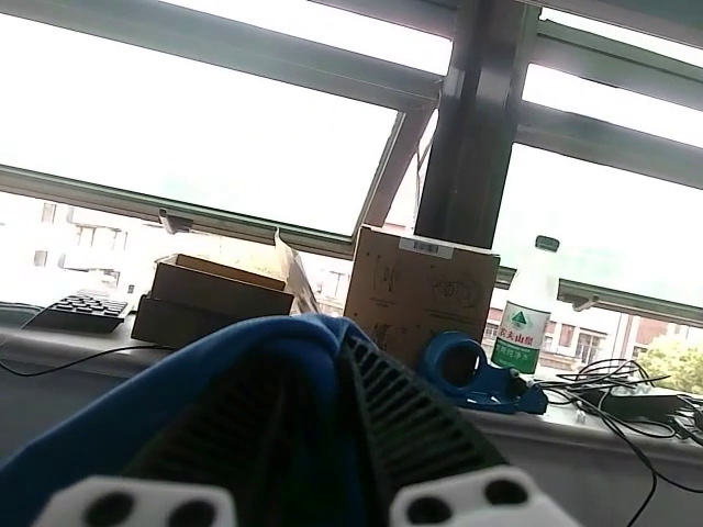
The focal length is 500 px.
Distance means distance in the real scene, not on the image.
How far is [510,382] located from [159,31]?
2.192 ft

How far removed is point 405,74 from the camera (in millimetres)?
732

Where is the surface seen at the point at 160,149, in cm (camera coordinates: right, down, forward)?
(-32.0, -18.4, 86.7)

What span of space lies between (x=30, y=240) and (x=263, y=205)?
1.394ft

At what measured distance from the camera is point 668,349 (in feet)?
3.514

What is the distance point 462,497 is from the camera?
0.075 metres

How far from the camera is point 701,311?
1039mm

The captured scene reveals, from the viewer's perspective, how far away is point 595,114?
785mm

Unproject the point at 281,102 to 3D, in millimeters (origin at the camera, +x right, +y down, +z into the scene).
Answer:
(-106, -256, 834)

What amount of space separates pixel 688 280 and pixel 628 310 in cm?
12.8

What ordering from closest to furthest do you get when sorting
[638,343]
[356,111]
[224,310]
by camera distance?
1. [224,310]
2. [356,111]
3. [638,343]

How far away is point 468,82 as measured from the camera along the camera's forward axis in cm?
69.5

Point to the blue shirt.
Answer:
(166, 407)

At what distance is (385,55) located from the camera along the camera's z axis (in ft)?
2.363

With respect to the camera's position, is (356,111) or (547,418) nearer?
(547,418)

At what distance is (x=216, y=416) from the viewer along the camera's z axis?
0.096 meters

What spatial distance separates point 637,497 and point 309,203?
2.199 ft

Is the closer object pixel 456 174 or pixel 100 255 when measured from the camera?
pixel 456 174
